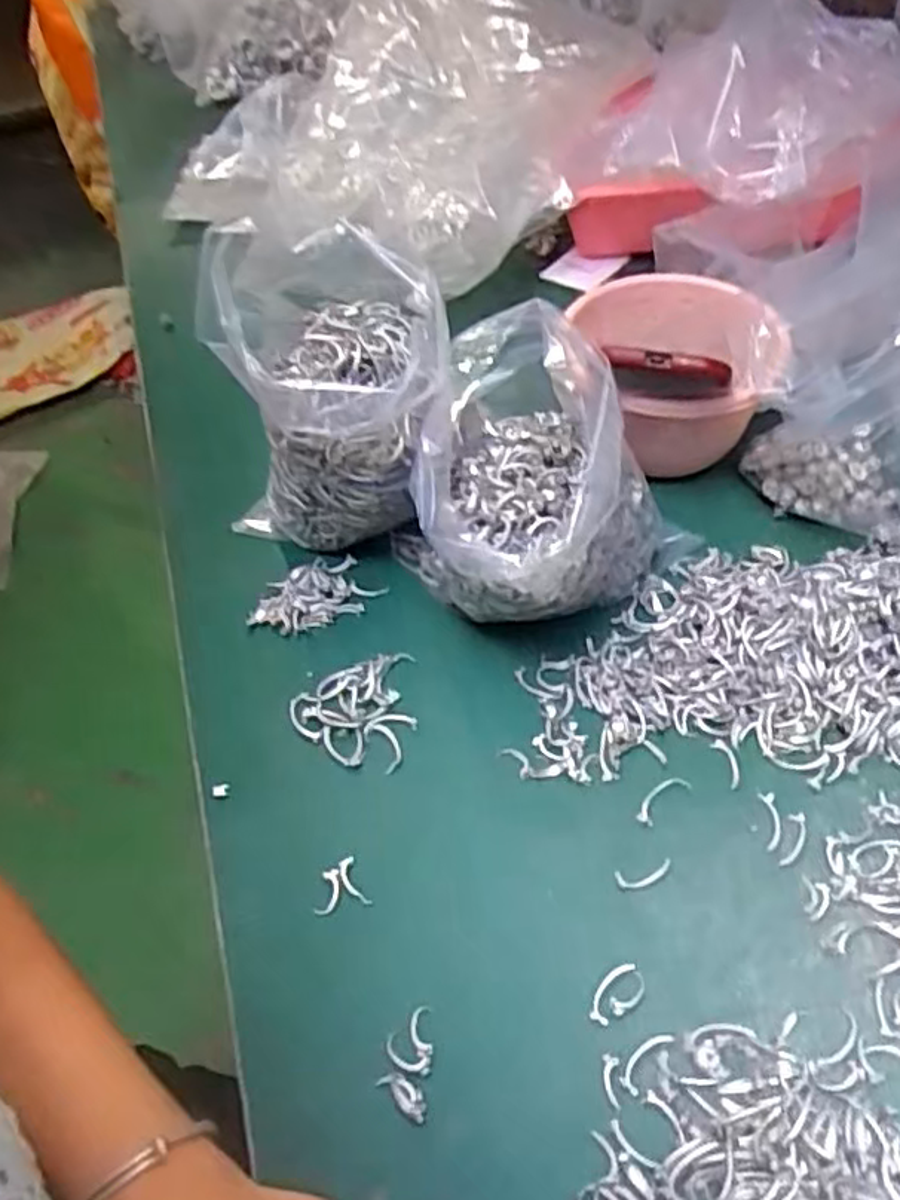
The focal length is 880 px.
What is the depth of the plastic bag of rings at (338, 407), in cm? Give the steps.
Edges: (334, 226), (334, 551)
Physical size ≈ 19.8 cm
Size in pixels = 551 − 226 = 325 px
Depth = focal length × physical size ÷ size in pixels = 880 × 19.8 ÷ 325 = 53.6 cm
